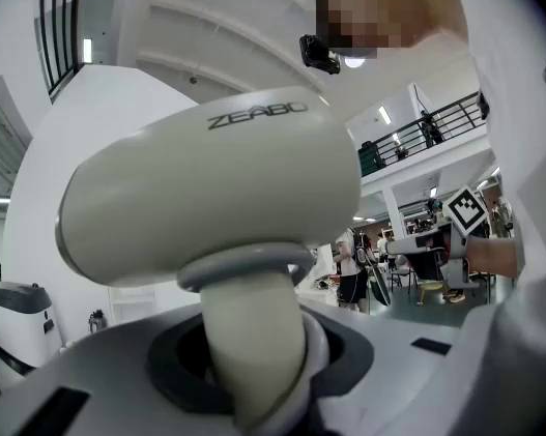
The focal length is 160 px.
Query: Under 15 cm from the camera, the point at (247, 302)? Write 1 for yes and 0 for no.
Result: 1
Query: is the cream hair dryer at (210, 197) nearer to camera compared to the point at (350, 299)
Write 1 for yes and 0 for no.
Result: 1
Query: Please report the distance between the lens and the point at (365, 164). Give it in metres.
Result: 3.815 m
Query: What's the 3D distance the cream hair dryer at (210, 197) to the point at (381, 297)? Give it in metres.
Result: 1.872 m
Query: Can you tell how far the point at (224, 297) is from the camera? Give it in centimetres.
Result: 6.1 cm
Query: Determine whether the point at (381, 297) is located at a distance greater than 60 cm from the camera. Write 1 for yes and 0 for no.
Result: 1
